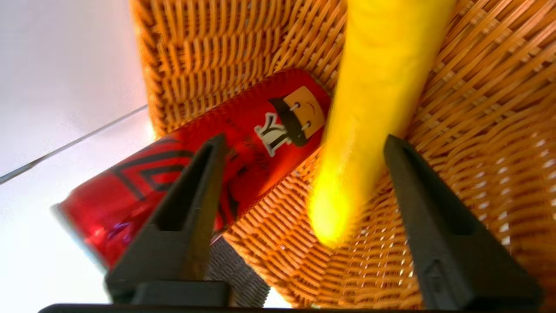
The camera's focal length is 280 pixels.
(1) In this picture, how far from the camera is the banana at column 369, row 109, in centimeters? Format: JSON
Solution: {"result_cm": 12.5}
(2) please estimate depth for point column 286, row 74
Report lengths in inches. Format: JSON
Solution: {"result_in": 6.8}
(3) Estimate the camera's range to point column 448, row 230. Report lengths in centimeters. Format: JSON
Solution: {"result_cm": 7.8}
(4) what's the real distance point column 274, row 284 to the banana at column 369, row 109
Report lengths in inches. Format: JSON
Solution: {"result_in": 6.8}
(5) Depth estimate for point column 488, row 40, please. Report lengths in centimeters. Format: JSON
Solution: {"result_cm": 11.4}
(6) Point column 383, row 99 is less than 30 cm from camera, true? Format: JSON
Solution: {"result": true}
